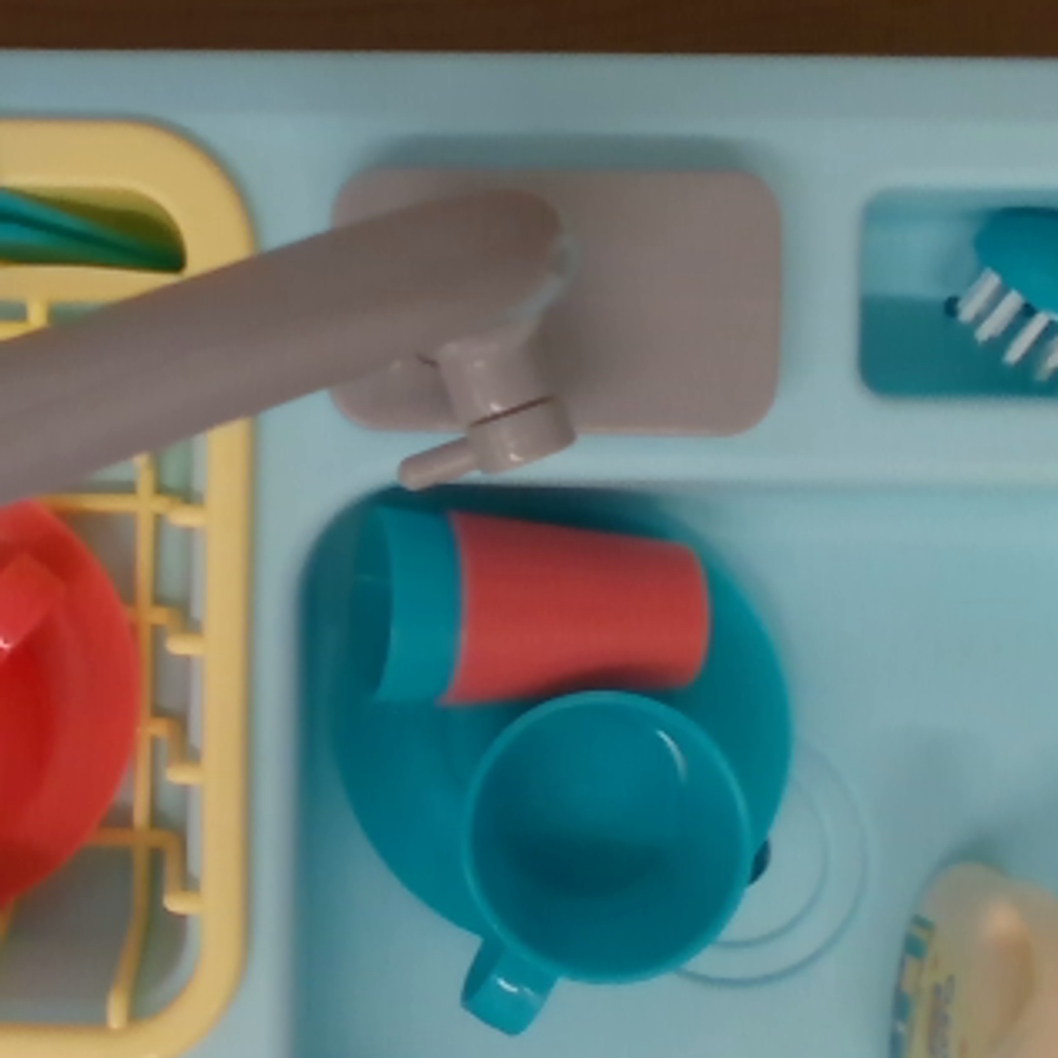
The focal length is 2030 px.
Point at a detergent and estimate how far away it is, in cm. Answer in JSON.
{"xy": [1022, 1046], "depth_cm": 37.9}
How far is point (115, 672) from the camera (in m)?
0.43
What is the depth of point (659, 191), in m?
0.37
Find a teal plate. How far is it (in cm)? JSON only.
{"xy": [395, 779], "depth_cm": 44.1}
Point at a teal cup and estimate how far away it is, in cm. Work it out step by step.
Position in the image: (595, 832)
Edge pixels: (609, 695), (609, 982)
Apparent size = 982 − 695 = 287 px
True size ≈ 6.0 cm
Depth = focal length × true size / apparent size = 2030 × 6.0 / 287 = 42.4 cm
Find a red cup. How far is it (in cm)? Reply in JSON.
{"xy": [572, 609], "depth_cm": 41.2}
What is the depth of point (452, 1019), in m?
0.45
